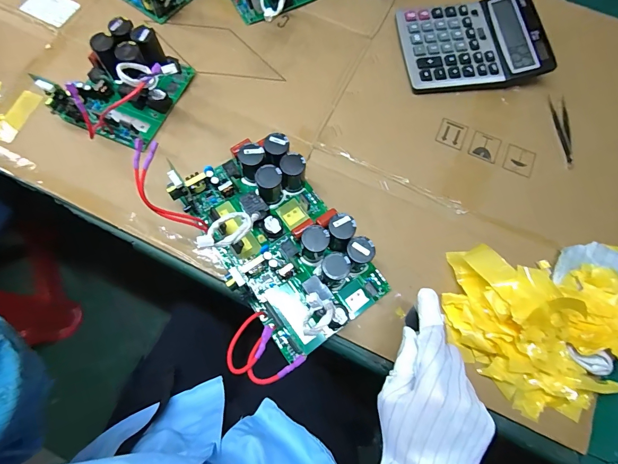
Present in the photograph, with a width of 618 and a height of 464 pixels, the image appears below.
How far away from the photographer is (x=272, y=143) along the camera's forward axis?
0.395 m

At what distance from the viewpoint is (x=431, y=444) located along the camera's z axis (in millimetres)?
262

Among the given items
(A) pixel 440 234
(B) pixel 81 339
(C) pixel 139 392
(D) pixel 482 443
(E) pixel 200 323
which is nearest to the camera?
(D) pixel 482 443

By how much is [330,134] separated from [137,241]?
27.5 centimetres

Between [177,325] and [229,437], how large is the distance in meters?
0.232

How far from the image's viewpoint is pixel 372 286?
39.0 cm

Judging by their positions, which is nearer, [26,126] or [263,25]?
[26,126]

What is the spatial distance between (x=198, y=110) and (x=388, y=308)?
1.164ft

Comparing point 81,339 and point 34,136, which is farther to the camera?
point 81,339

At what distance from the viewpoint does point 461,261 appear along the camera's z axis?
0.398 m

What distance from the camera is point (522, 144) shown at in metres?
0.462

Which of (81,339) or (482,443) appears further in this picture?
(81,339)

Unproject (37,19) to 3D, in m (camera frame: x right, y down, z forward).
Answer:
(-0.394, -0.307, 0.506)

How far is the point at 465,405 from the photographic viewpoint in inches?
10.70

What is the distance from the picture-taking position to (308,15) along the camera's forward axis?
535 mm

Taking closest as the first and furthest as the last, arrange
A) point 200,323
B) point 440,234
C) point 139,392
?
point 440,234 → point 139,392 → point 200,323

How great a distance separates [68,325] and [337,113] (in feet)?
3.424

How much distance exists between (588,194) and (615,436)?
27.5 cm

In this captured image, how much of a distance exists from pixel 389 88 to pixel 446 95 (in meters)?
0.082

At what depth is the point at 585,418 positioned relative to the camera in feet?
1.179

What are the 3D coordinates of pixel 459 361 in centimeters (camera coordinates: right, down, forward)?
(13.0, 11.2, 30.0)

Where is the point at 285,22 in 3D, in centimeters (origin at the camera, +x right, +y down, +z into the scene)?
(-3.5, -31.4, 52.2)

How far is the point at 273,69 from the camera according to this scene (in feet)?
1.614
